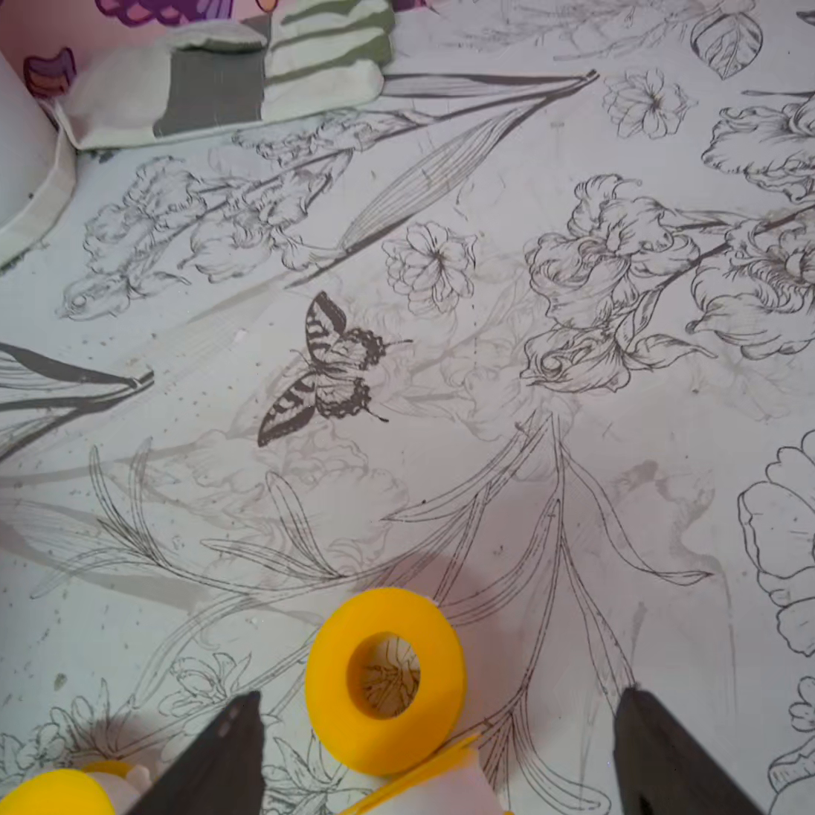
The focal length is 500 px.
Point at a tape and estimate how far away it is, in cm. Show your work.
Position in the image: (379, 745)
Edge pixels: (316, 733), (452, 629)
Span in the image = √((452 − 316)² + (733 − 629)²) = 171 px
Real span ≈ 5.8 cm
Distance from the camera = focal length × real span ÷ span in the image = 500 × 5.8 ÷ 171 = 17.0 cm
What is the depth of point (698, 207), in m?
0.283
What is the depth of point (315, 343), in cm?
27.5
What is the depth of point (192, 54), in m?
0.386
